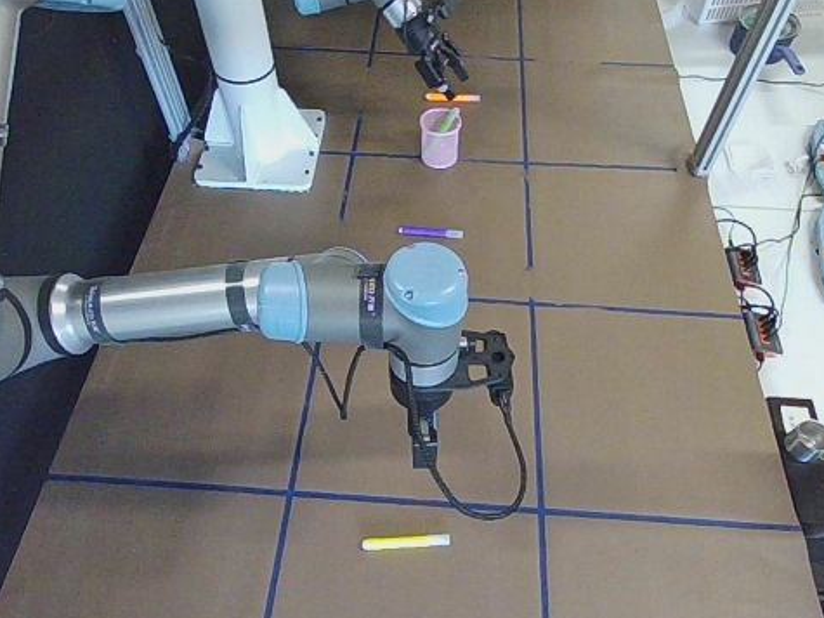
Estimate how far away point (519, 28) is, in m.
1.779
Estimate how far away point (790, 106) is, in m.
1.756
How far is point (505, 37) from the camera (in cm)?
176.4
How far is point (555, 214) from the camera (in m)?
1.374
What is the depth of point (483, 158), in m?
1.473
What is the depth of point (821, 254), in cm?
142.2
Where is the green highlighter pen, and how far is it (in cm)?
(451, 117), 142.1 cm
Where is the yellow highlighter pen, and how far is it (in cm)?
(387, 540), 97.1 cm
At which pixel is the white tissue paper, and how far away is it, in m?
(739, 155), 1.623 m
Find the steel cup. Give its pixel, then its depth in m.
(805, 440), 1.082 m
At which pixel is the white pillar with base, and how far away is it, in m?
(257, 138), 1.383 m
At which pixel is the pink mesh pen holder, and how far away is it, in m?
(439, 134), 1.382 m
